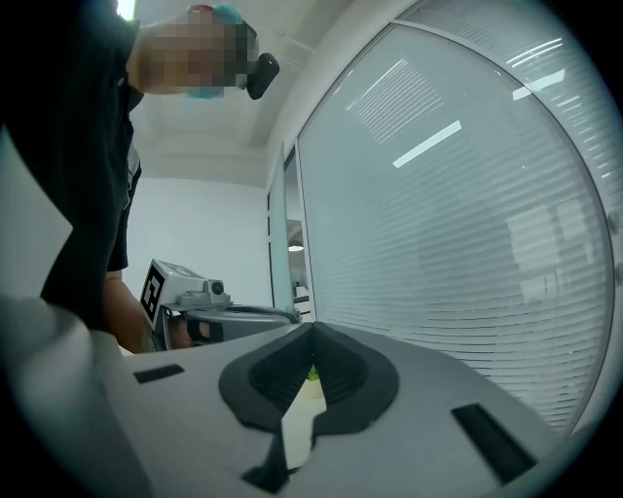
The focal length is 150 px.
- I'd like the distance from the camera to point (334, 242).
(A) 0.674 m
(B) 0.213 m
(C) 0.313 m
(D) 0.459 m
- (A) 0.674 m
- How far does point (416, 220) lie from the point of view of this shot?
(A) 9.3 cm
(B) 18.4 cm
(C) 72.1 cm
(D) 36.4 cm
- (D) 36.4 cm
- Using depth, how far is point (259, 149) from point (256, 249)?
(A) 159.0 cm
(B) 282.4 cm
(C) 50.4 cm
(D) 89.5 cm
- (A) 159.0 cm
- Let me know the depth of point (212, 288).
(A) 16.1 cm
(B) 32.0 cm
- (A) 16.1 cm
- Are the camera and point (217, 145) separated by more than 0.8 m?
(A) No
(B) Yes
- (B) Yes
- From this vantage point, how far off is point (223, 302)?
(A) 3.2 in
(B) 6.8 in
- (B) 6.8 in
